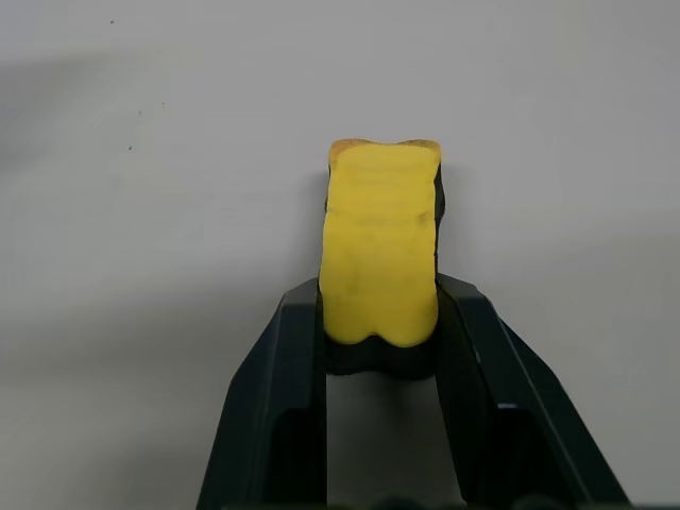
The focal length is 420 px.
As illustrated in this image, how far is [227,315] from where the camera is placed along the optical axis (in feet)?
0.364

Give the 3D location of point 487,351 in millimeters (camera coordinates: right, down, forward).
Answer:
(24, 15, 67)

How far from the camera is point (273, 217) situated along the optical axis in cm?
12.4

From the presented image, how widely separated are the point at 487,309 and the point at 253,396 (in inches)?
1.69

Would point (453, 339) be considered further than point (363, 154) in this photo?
No

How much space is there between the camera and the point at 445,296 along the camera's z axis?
0.269 ft

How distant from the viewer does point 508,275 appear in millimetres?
110

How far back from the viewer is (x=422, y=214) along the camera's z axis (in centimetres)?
9.5

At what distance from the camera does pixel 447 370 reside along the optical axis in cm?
7.9

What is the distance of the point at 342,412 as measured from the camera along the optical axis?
3.73 inches

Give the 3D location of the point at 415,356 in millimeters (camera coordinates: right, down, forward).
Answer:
(17, 21, 85)

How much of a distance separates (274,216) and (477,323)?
7.1 centimetres

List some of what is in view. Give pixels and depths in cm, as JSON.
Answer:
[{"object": "eraser", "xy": [379, 255], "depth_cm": 9.0}]

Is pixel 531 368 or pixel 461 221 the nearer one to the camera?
pixel 531 368

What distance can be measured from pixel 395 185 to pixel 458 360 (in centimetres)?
4.4

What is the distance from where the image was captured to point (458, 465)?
7.3 centimetres

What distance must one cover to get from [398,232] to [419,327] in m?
0.021

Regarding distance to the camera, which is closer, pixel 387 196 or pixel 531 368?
pixel 531 368
